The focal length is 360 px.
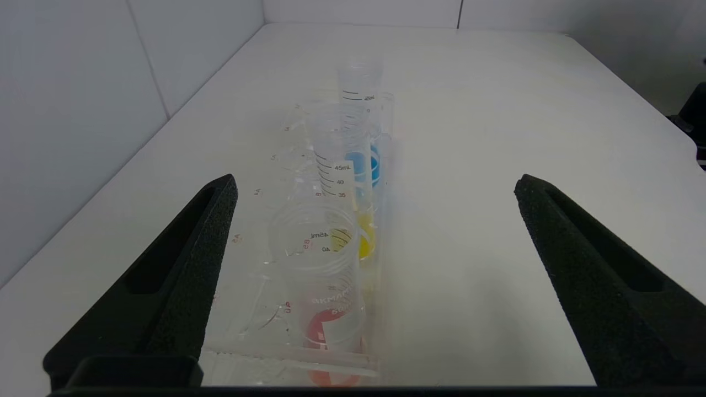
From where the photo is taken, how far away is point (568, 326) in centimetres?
22.8

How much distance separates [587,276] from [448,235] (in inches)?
8.05

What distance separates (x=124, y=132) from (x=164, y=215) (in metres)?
0.116

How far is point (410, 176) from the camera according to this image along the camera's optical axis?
1.128ft

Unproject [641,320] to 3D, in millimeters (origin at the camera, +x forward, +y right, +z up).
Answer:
(68, 56, -24)

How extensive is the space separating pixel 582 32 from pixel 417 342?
721mm

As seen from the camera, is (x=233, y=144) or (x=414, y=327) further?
(x=233, y=144)

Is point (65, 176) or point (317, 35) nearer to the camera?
point (65, 176)

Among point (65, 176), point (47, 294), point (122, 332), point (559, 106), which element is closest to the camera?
point (122, 332)

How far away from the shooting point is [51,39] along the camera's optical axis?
0.880ft

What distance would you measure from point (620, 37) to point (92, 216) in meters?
0.875

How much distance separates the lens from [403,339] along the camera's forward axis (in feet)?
0.727

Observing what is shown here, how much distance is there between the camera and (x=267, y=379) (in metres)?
0.197

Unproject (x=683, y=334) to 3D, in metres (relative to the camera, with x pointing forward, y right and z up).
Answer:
(0.064, 0.061, -0.025)

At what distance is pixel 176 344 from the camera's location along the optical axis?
7.6 cm

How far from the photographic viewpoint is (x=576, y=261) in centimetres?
8.8

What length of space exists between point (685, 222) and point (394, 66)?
40.1 centimetres

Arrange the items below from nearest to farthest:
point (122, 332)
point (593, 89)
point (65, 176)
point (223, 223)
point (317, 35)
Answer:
point (122, 332)
point (223, 223)
point (65, 176)
point (593, 89)
point (317, 35)

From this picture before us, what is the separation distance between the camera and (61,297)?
0.241 meters

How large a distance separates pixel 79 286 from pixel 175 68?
0.928ft

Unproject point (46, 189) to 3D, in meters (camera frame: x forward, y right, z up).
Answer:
(0.274, -0.235, 0.005)

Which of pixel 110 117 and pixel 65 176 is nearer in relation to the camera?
pixel 65 176

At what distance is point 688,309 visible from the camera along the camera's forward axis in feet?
0.228
